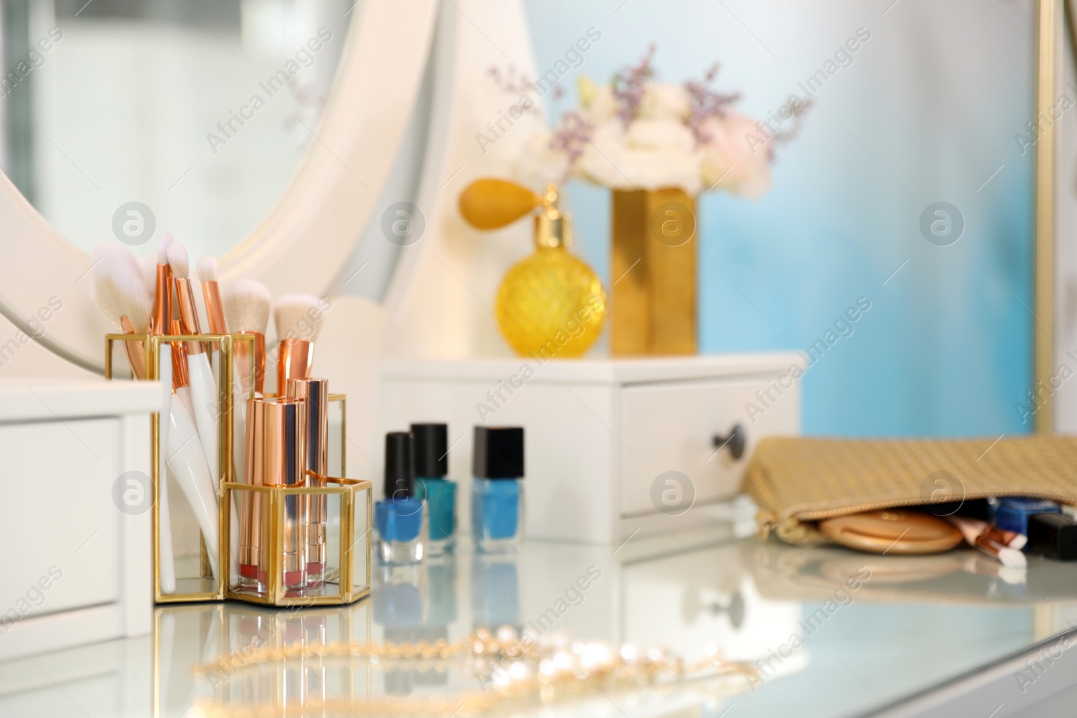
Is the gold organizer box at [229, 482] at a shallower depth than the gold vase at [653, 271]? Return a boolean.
true
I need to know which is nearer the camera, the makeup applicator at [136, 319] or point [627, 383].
the makeup applicator at [136, 319]
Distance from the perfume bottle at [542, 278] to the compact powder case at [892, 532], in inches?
10.7 inches
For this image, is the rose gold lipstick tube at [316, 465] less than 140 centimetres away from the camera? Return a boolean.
true
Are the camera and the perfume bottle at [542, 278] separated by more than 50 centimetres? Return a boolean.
true
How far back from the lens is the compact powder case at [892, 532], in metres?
0.851 metres
